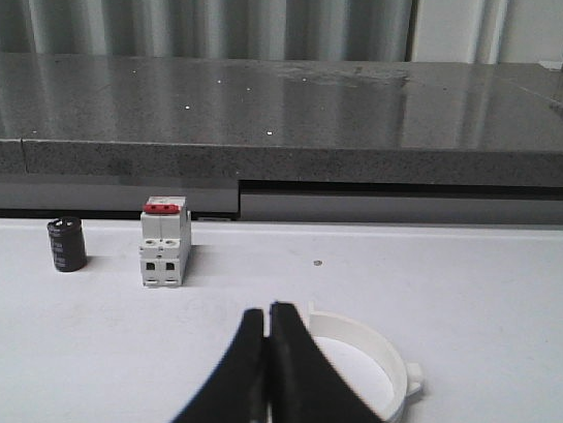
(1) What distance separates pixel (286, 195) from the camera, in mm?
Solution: 595 millimeters
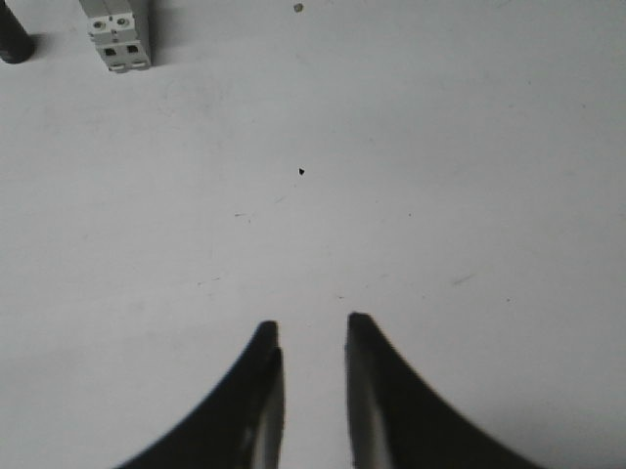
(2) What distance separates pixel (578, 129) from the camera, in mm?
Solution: 377 millimeters
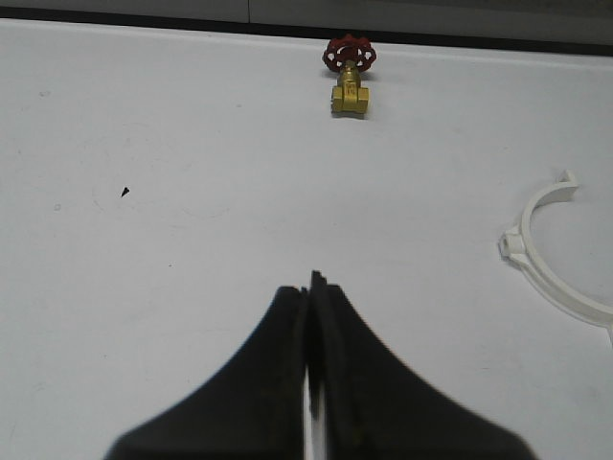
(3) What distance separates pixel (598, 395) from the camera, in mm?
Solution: 311 millimeters
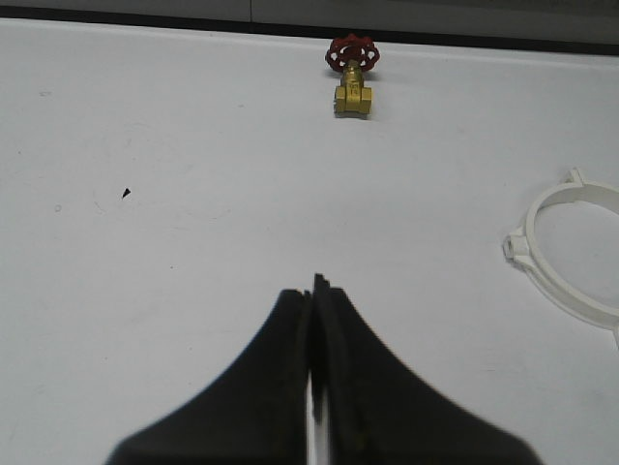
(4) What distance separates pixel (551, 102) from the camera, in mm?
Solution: 491 millimeters
